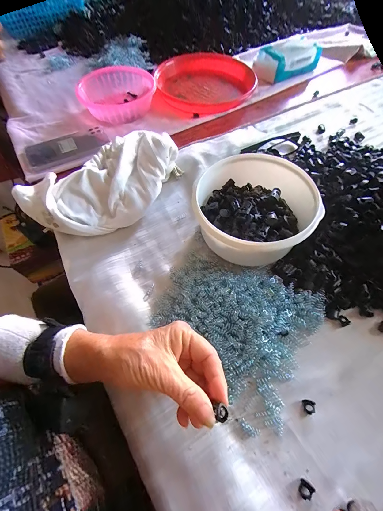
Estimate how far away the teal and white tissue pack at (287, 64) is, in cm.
59.6
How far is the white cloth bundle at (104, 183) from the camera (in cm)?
38.3
